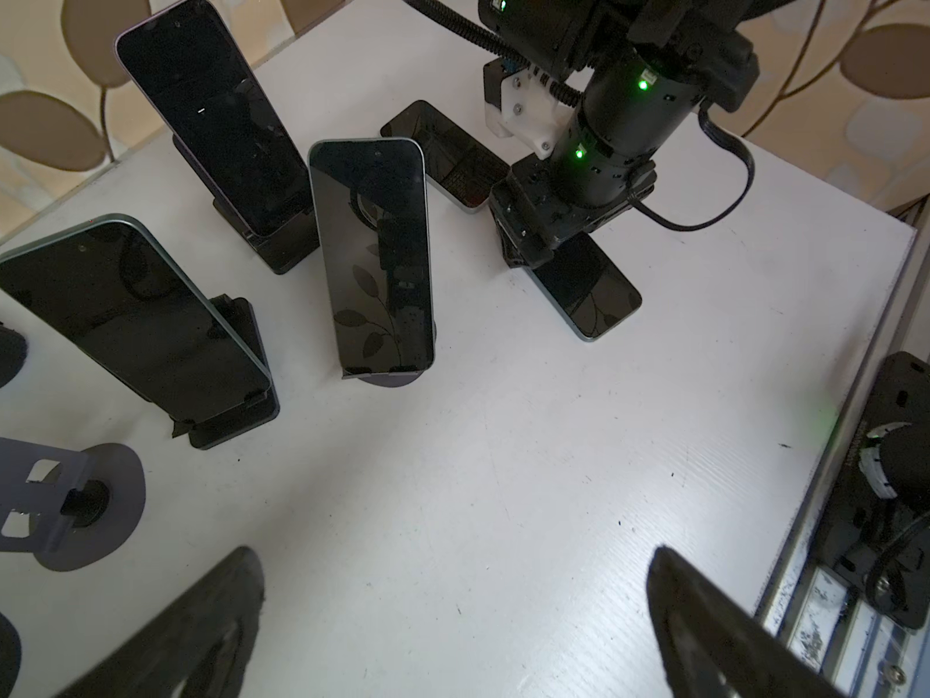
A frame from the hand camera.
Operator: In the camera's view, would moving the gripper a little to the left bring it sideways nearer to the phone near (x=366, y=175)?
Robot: Yes.
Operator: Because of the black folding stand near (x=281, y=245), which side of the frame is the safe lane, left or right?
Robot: Right.
